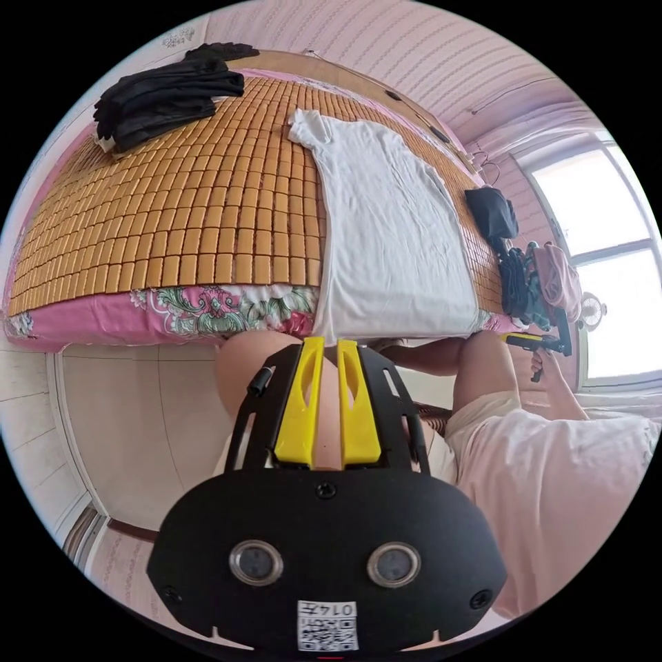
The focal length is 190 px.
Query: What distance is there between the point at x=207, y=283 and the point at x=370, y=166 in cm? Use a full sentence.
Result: Measured point to point, the point at x=207, y=283 and the point at x=370, y=166 are 47.9 centimetres apart.
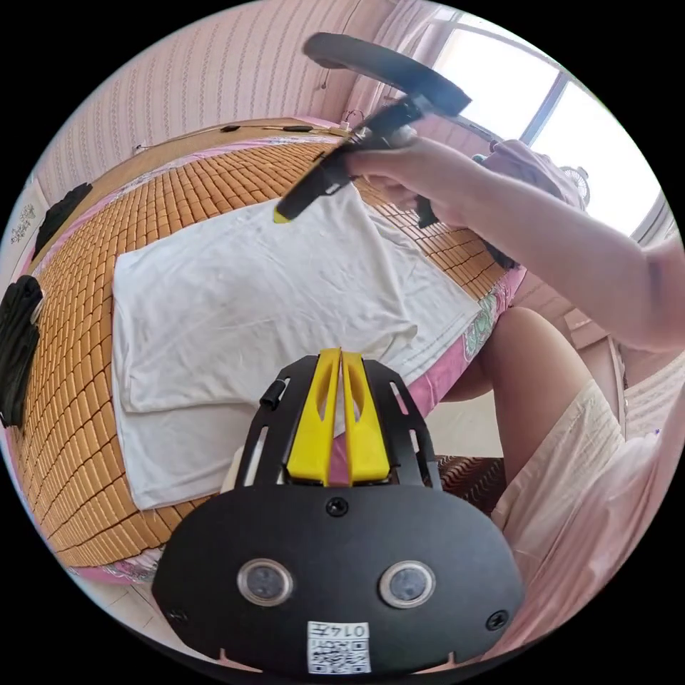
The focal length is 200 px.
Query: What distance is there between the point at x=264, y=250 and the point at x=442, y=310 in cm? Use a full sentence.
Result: Measured point to point, the point at x=264, y=250 and the point at x=442, y=310 are 28.6 centimetres apart.
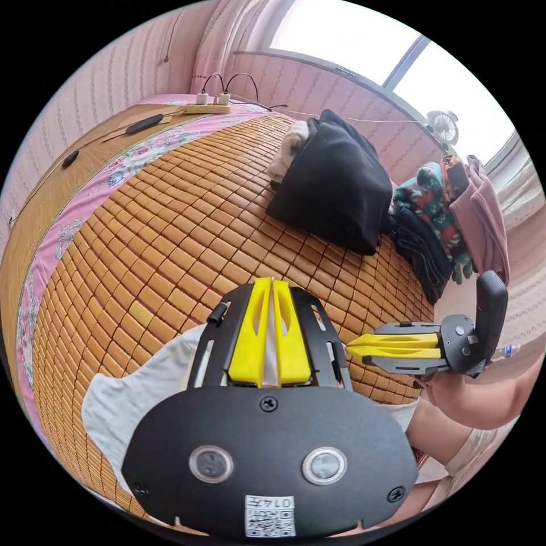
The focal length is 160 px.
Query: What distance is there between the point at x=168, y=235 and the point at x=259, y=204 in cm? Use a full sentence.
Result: Measured point to point, the point at x=168, y=235 and the point at x=259, y=204 are 20.5 centimetres apart.
